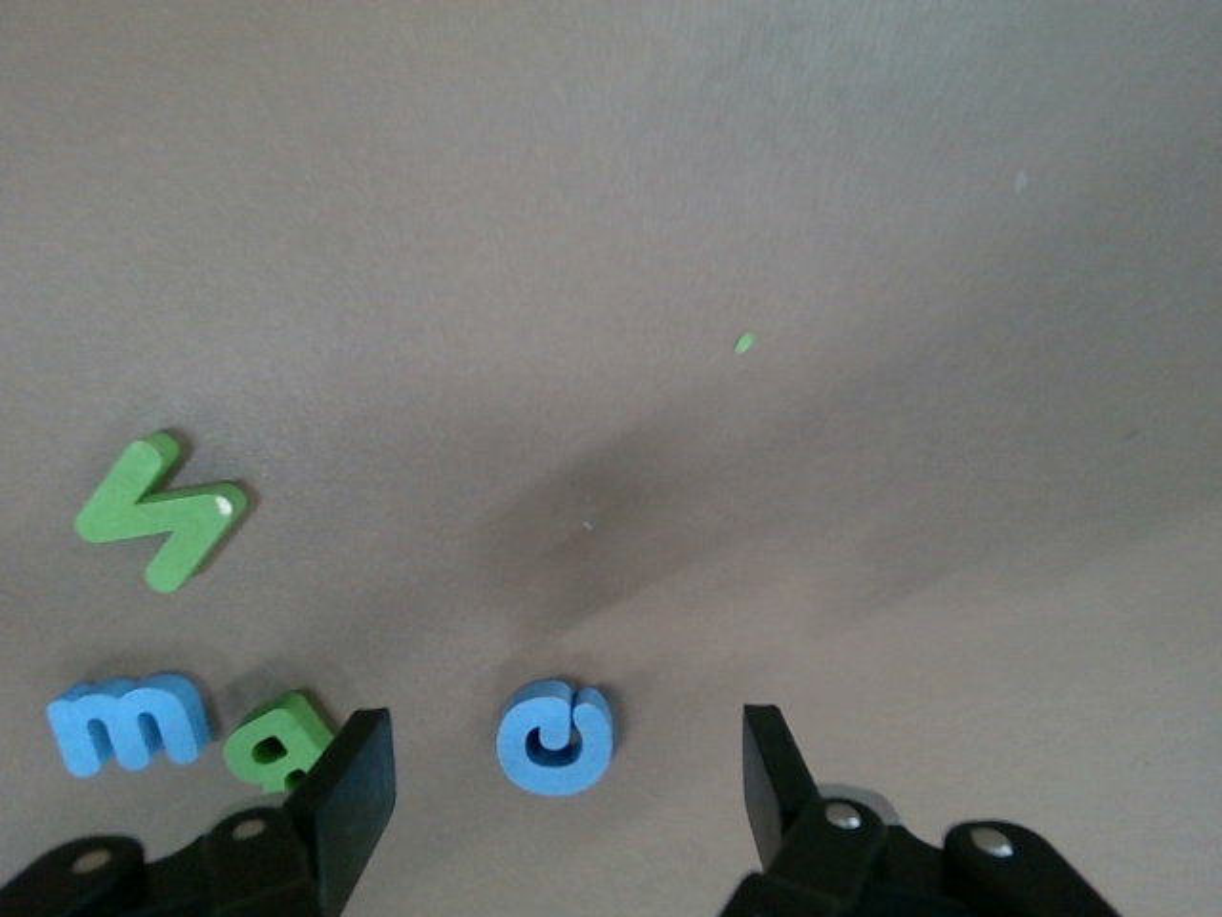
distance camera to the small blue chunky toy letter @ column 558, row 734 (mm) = 196
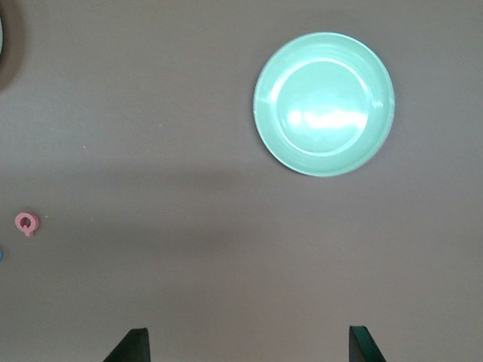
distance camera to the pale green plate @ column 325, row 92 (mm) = 496
